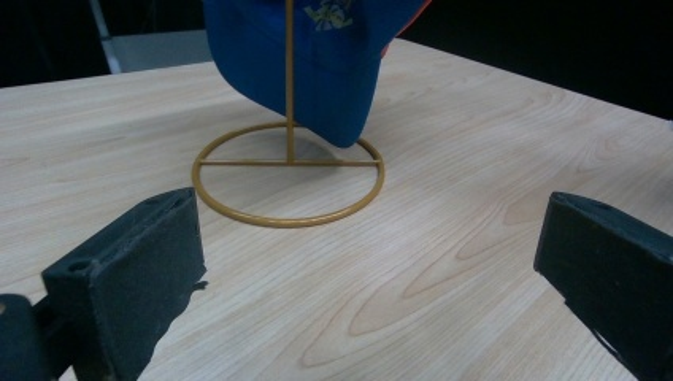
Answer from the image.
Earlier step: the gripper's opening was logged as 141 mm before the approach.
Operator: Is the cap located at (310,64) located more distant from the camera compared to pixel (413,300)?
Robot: Yes
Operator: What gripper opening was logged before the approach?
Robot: 141 mm
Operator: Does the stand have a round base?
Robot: Yes, it does.
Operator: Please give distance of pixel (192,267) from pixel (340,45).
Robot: Around 7.7 in
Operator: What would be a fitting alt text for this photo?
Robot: A blue cap hangs on a gold-coloured wire stand between two dark gripper fingers.
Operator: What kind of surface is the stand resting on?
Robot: It is resting on a light tabletop with a wood-grain pattern.
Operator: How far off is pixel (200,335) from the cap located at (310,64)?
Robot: Around 7.5 in
